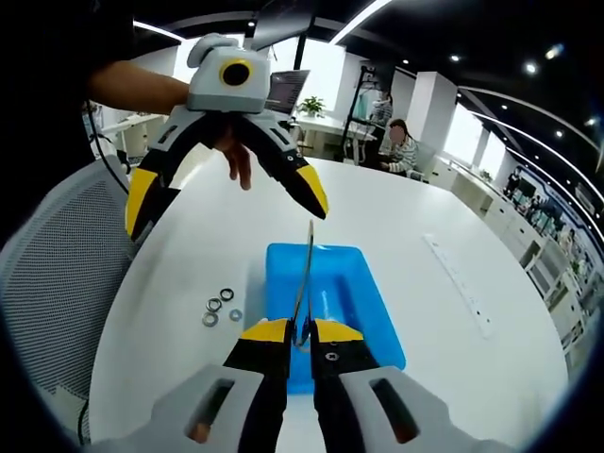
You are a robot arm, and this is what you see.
Between the blue container seen at [355, 293] and the point at [249, 232], the one closer to the camera is the blue container seen at [355, 293].
The distance from the point at [249, 232] to the blue container seen at [355, 293] is 19.4 cm.
Of the point at [293, 99] and the point at [360, 302], the camera is farther from the point at [293, 99].
